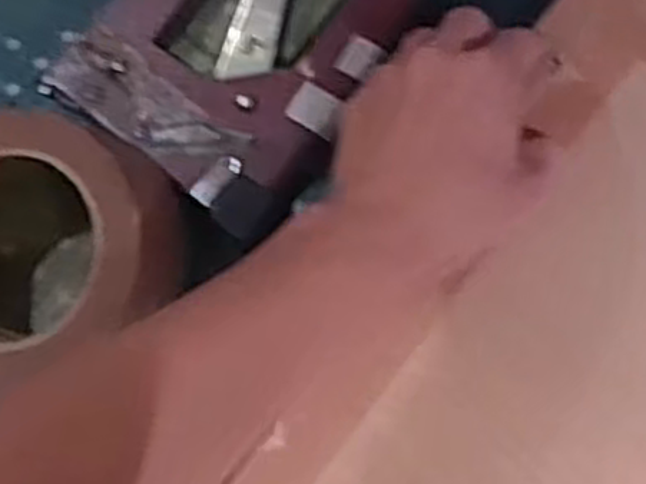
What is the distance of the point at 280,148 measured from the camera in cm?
46.8

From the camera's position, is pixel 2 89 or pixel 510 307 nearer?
pixel 510 307

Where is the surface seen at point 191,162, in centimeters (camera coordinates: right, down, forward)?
(-5.8, -3.6, 47.5)

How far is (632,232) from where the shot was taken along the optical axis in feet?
1.433

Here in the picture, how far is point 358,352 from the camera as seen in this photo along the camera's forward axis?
0.442m

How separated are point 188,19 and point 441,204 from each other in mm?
196

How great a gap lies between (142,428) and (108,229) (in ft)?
0.477

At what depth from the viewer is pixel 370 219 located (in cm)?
35.1

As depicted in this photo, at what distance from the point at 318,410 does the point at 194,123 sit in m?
0.142

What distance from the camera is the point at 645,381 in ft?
1.387

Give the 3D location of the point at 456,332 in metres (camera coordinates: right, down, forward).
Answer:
(0.057, 0.039, 0.439)

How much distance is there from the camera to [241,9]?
0.489 meters

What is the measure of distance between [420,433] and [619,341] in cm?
9.2

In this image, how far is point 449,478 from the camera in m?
0.427

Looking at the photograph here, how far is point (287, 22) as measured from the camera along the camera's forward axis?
0.489 m

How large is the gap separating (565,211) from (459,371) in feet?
0.275

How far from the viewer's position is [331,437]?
0.439 m

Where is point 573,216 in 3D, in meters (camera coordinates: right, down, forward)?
(0.110, -0.011, 0.441)

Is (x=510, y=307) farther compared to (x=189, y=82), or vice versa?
(x=189, y=82)

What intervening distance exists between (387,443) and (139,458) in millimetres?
162
